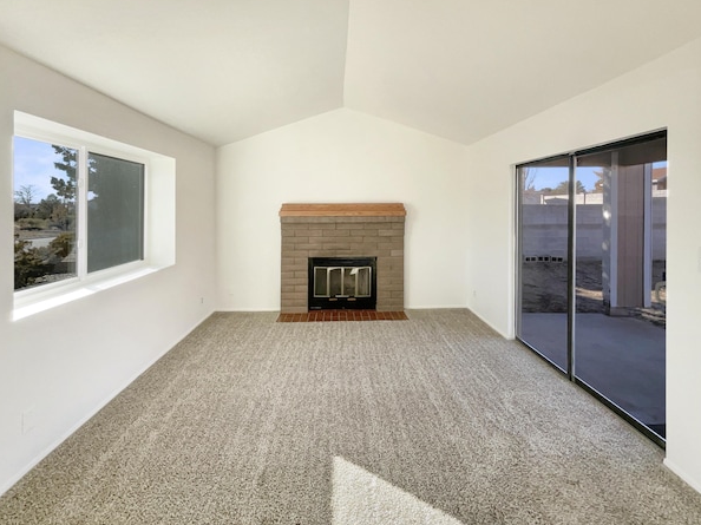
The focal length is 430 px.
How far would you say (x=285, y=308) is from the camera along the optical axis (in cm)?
588

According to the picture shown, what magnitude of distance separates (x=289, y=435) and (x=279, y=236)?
146 inches

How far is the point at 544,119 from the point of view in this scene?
372 centimetres

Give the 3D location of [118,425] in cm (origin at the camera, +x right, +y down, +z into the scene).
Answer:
(-148, 104, 270)

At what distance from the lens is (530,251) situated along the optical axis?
4470mm

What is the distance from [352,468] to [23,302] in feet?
7.19

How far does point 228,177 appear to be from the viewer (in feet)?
19.4

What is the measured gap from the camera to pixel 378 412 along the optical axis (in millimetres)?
2909

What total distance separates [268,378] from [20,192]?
6.99 feet

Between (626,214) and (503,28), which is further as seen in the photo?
(626,214)

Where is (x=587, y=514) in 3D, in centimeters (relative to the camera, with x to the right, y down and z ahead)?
(105, 112, 189)

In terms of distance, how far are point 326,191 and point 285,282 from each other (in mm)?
1385

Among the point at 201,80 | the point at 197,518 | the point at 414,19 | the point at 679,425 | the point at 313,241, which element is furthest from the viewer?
the point at 313,241

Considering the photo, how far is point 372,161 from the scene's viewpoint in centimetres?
595

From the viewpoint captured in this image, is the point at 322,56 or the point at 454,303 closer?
the point at 322,56

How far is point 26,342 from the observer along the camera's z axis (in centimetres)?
224

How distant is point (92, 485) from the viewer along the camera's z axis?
6.83 ft

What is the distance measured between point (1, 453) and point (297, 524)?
148 cm

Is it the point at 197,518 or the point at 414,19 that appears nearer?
the point at 197,518

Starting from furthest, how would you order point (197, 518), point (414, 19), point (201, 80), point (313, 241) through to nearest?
point (313, 241), point (201, 80), point (414, 19), point (197, 518)

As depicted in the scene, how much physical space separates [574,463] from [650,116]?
76.5 inches

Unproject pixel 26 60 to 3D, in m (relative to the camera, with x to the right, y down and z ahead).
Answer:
(-1.70, -1.06, 2.23)

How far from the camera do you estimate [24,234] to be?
263cm
